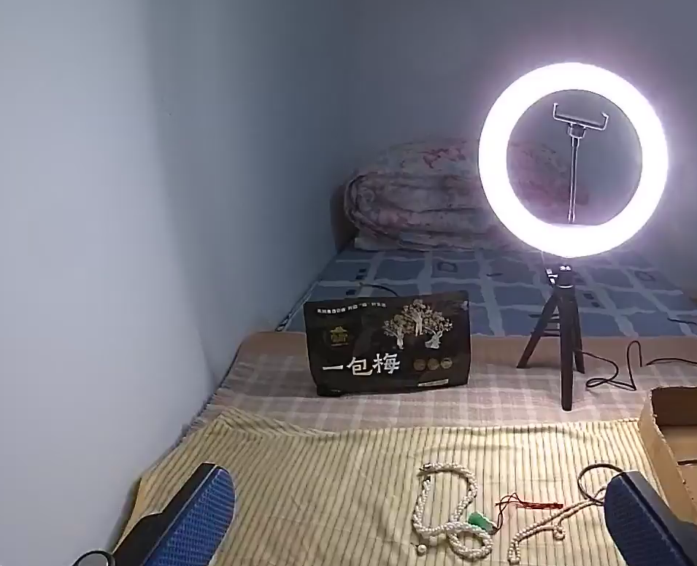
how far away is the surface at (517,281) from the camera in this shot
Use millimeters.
~1099 millimeters.
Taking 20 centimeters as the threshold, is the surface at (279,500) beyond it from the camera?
Yep.
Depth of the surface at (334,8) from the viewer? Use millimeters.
~1321 millimeters.
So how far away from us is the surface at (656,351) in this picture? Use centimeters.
~67.7 centimeters.
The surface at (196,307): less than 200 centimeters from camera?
Yep.
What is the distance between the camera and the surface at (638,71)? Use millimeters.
~1434 millimeters.
